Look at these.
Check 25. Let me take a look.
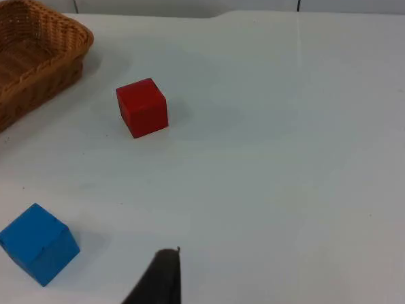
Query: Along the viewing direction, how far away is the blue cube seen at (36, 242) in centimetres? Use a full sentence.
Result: Measured from the camera, the blue cube seen at (36, 242) is 38.0 cm away.
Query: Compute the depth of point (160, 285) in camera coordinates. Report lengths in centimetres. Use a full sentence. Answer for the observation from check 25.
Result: Point (160, 285) is at a depth of 9.2 cm.
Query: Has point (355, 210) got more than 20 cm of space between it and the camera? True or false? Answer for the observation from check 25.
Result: True.
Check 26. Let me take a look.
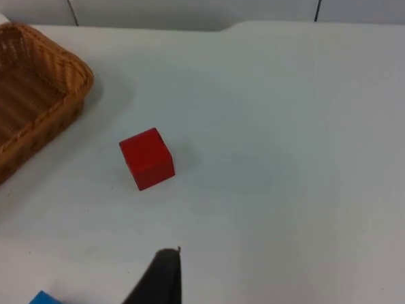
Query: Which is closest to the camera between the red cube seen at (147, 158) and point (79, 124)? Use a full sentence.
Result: In the comparison between the red cube seen at (147, 158) and point (79, 124), the closer to the camera is the red cube seen at (147, 158).
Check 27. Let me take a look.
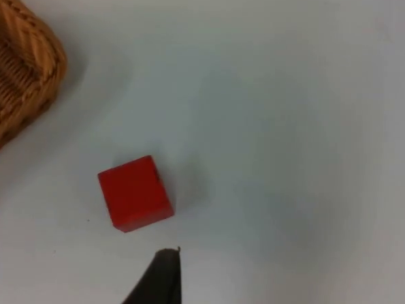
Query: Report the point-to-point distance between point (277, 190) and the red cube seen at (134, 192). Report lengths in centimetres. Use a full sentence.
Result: As the crow flies, point (277, 190) to the red cube seen at (134, 192) is 13.5 cm.
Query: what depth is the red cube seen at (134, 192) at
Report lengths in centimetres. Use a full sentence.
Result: The camera sees the red cube seen at (134, 192) at a depth of 34.3 cm.
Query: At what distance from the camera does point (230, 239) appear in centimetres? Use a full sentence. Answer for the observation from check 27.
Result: The depth of point (230, 239) is 37.5 cm.
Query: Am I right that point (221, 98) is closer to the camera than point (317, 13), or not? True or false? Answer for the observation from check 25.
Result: True.
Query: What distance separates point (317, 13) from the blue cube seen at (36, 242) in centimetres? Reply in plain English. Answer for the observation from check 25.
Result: Straight-line distance, point (317, 13) to the blue cube seen at (36, 242): 58.9 cm.
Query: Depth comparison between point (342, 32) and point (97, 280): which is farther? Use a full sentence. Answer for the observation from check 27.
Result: Between point (342, 32) and point (97, 280), the one lying at greater depth is point (342, 32).
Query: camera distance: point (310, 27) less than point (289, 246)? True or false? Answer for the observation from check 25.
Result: False.
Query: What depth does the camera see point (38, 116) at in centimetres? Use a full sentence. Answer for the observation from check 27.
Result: The distance between the lens and point (38, 116) is 41.8 cm.
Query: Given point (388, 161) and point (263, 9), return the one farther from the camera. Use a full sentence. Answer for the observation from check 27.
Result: Of the two, point (388, 161) and point (263, 9), the farther is point (263, 9).
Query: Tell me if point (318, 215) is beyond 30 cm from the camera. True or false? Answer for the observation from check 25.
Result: True.
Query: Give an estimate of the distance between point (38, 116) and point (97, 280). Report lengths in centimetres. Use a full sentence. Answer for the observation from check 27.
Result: Between point (38, 116) and point (97, 280), the distance is 17.3 cm.
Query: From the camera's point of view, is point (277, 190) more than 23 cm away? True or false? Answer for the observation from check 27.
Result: True.
